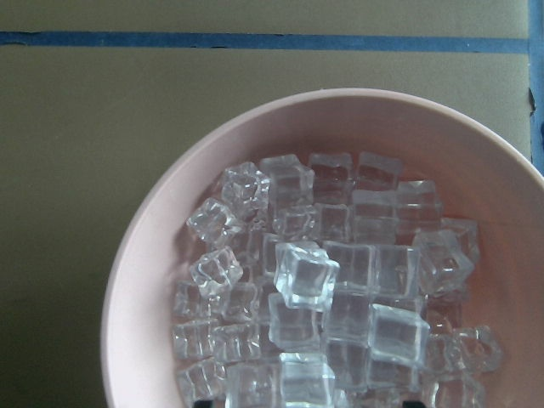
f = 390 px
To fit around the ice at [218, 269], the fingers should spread 2.4 centimetres.
